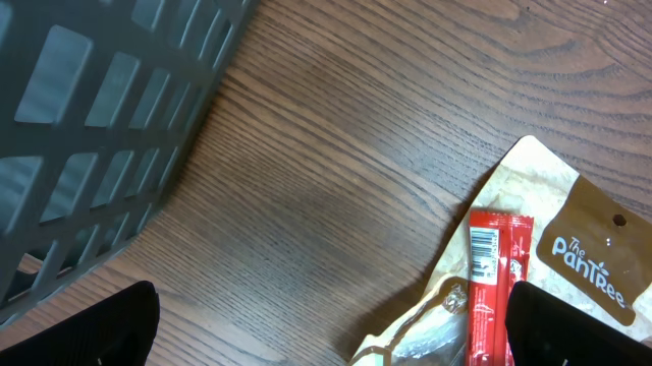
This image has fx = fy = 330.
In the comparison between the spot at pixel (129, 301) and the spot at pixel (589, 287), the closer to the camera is the spot at pixel (129, 301).
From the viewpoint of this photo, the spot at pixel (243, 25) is 213 millimetres away.
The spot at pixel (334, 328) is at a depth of 236 millimetres.
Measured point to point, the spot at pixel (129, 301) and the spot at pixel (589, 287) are 234 millimetres apart.
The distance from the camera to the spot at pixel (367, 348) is 214 millimetres.
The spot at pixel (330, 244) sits 230 millimetres from the camera.
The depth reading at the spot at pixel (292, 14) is 218 millimetres.
